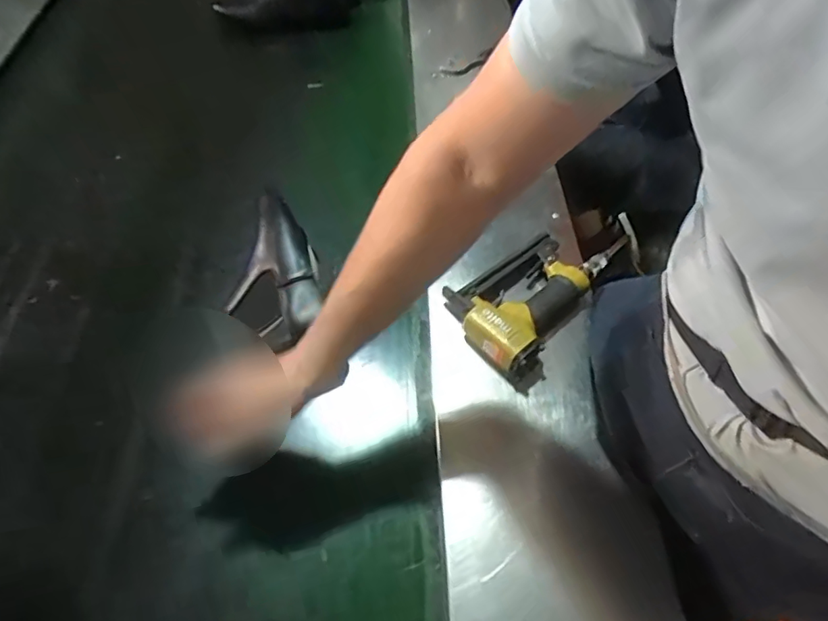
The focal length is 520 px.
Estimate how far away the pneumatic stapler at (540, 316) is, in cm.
67.6
